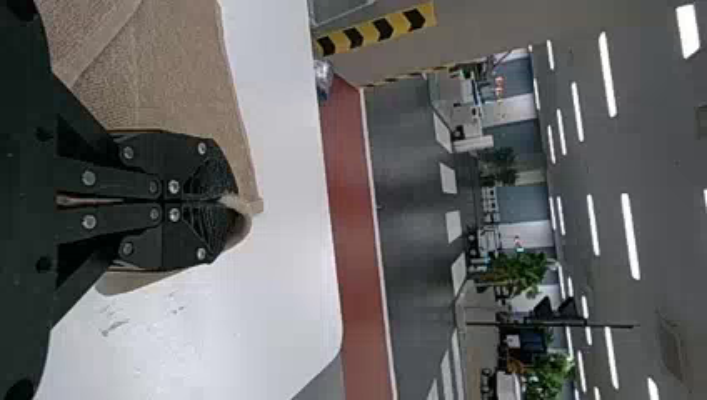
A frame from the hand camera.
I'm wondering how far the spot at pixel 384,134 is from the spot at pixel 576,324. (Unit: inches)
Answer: 175.6
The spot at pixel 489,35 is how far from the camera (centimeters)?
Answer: 228.9
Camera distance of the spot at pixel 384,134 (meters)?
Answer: 3.731
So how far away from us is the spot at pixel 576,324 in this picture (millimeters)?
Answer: 5572
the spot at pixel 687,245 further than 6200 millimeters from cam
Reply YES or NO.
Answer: NO
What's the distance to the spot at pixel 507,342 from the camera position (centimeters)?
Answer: 1248.5
